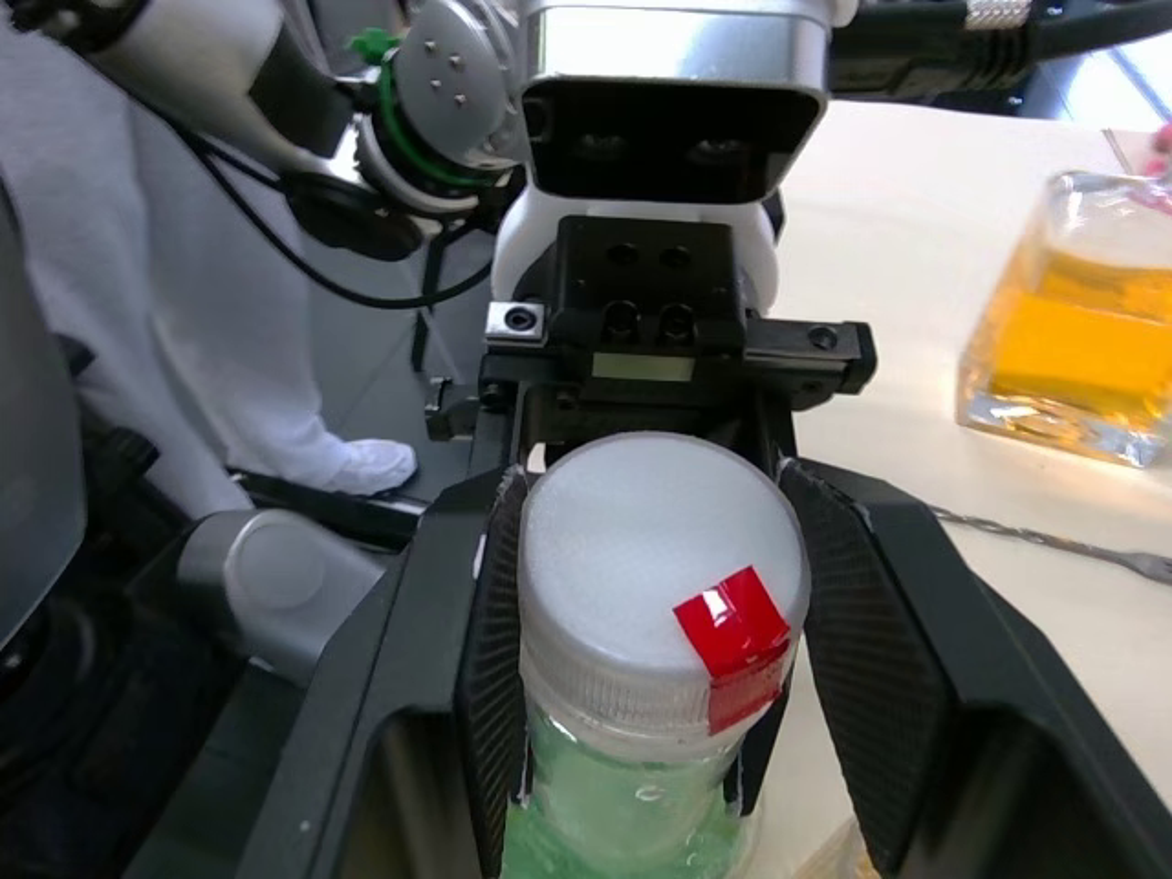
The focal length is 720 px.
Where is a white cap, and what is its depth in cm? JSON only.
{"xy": [641, 520], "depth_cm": 8.9}
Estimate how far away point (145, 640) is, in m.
0.407
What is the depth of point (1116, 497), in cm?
33.4
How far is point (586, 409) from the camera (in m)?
0.144
